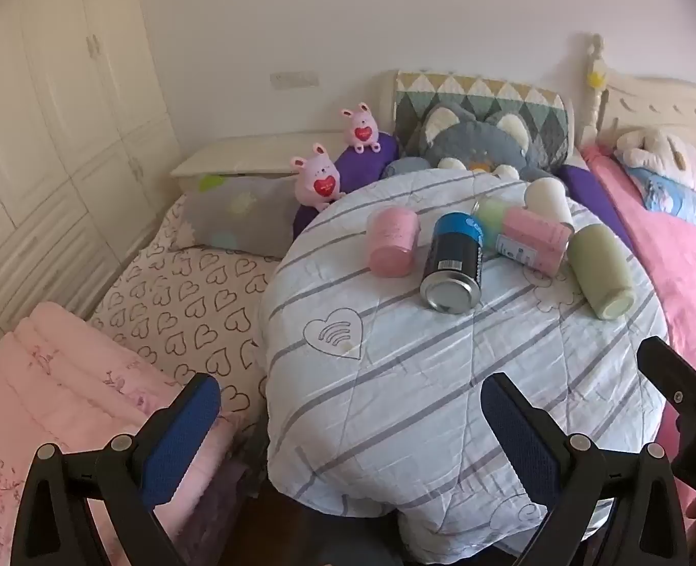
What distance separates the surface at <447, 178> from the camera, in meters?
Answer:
approximately 0.528 m
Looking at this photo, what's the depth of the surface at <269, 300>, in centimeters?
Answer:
approximately 38.3 cm
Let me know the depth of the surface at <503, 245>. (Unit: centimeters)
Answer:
approximately 35.7 cm
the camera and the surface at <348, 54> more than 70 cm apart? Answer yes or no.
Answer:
yes
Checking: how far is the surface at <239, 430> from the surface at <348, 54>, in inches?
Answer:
approximately 55.9 in
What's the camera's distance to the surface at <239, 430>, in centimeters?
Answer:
approximately 68.0 cm
